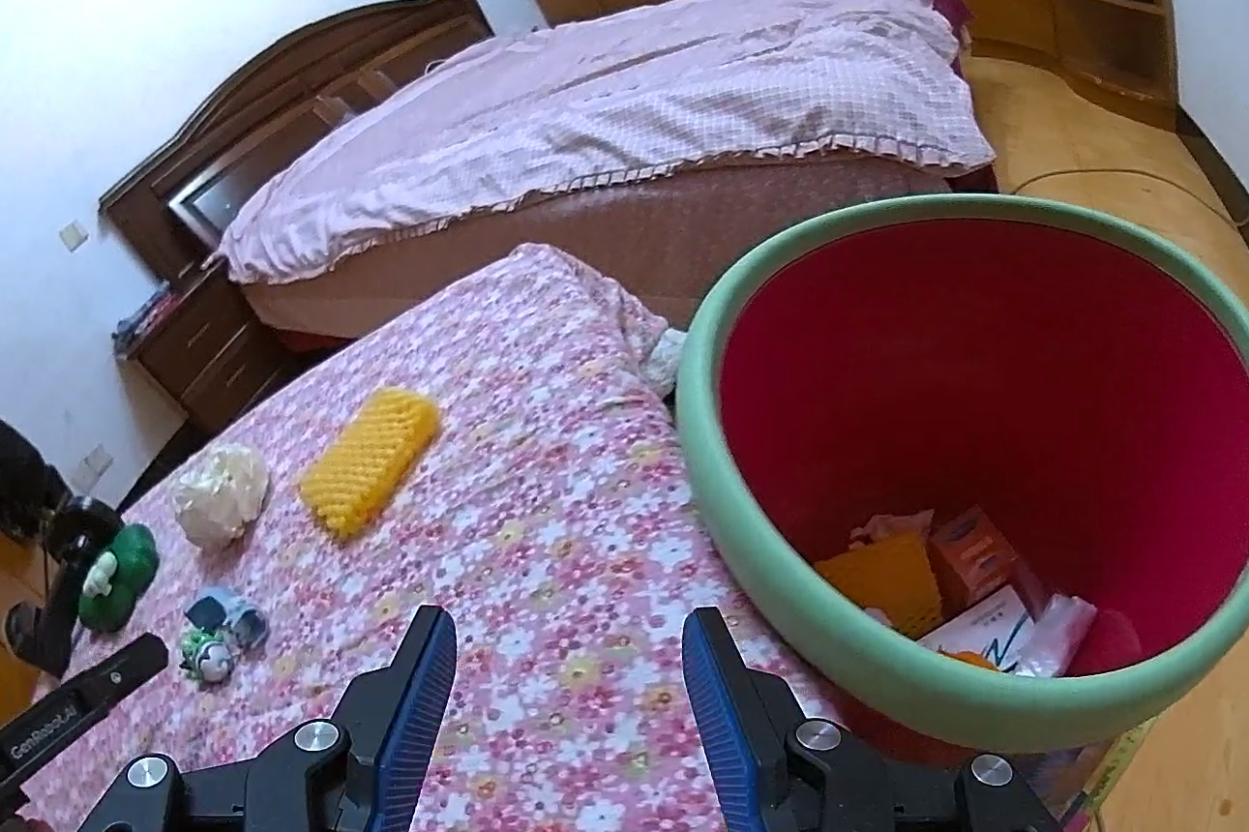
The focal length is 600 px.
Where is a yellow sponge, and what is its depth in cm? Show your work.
Position in the image: (353, 479)
Edges: (319, 519), (424, 396)
Span in pixels = √((424 − 319)² + (519 − 396)²) = 162 px
True span ≈ 8.0 cm
Distance = focal length × true span ÷ span in pixels = 600 × 8.0 ÷ 162 = 29.6 cm
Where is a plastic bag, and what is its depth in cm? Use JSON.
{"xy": [219, 491], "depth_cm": 30.0}
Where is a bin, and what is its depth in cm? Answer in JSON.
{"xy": [1030, 361], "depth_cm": 24.4}
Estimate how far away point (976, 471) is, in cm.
31.6
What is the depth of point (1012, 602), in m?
0.303
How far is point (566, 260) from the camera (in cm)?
39.0
